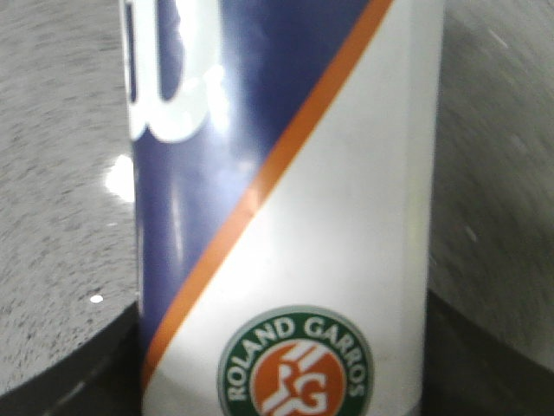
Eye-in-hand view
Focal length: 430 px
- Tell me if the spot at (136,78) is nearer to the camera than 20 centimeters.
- yes
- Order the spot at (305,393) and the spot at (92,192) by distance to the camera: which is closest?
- Pretty sure it's the spot at (305,393).
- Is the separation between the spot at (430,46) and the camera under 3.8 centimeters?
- no
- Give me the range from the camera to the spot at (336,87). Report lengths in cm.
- That's 7.3 centimeters.
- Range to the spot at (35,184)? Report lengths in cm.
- Around 21.8 centimeters.
